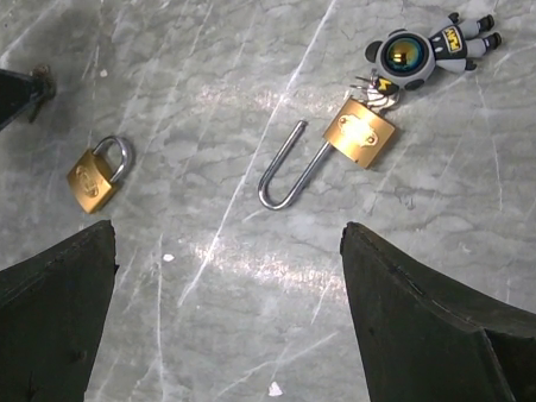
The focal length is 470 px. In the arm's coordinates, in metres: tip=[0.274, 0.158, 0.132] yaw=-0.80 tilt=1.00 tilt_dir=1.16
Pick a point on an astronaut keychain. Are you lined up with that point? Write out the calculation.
Astronaut keychain: pixel (409, 56)
Spot straight below the gripper: (352, 210)
Gap right in the image ≈ 0.035 m
Gap up in the image ≈ 0.075 m
Image right, in the arm's axes = (cos(yaw), sin(yaw)) = (cos(-0.80), sin(-0.80)) = (0.697, -0.717)
Image up, in the arm's axes = (-sin(yaw), cos(yaw)) = (0.717, 0.697)
Move = gap right × image right + gap up × image up = 0.035 × (0.697, -0.717) + 0.075 × (0.717, 0.697) = (0.078, 0.027) m
Target = tip + move = (0.274, 0.158) + (0.078, 0.027) = (0.352, 0.185) m
Length of the move = √(0.078² + 0.027²) = 0.083 m
Lined up (within 0.02 m)? 0.083 ≥ 0.02, so no
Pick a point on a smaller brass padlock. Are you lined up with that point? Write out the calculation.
Smaller brass padlock: pixel (92, 181)
Spot straight below the gripper: (352, 210)
Gap right in the image ≈ -0.183 m
Gap up in the image ≈ 0.016 m
Image right, in the arm's axes = (cos(yaw), sin(yaw)) = (cos(-0.80), sin(-0.80)) = (0.697, -0.717)
Image up, in the arm's axes = (-sin(yaw), cos(yaw)) = (0.717, 0.697)
Move = gap right × image right + gap up × image up = -0.183 × (0.697, -0.717) + 0.016 × (0.717, 0.697) = (-0.116, 0.142) m
Target = tip + move = (0.274, 0.158) + (-0.116, 0.142) = (0.158, 0.300) m
Length of the move = √((-0.116)² + 0.142²) = 0.183 m
Lined up (within 0.02 m)? 0.183 ≥ 0.02, so no
